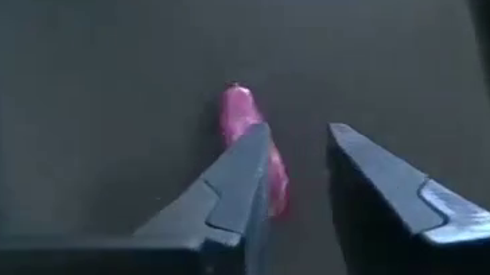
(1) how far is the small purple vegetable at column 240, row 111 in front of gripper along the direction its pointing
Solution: That'd be 0.086 meters.
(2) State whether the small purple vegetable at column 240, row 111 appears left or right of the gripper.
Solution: Should be left.
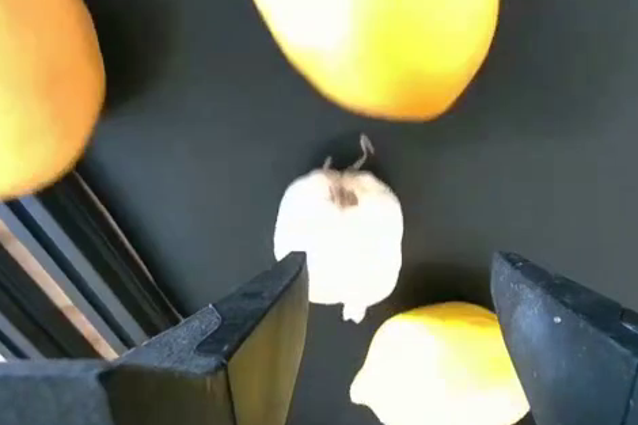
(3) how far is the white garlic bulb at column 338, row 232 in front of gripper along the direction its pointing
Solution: That'd be 0.024 meters.
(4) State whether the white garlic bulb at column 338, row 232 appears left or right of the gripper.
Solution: Should be left.
